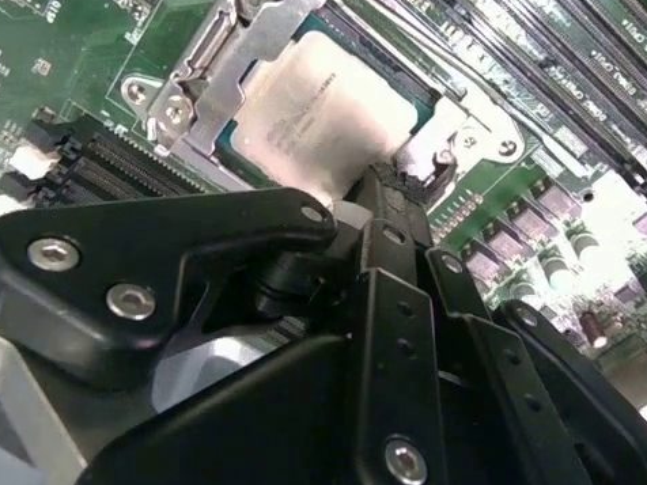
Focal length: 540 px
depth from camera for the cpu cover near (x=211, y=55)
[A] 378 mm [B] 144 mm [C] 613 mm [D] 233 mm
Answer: [B] 144 mm
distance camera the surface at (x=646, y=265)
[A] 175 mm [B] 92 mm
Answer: [A] 175 mm
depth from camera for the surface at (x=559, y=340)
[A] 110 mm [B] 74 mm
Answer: [A] 110 mm
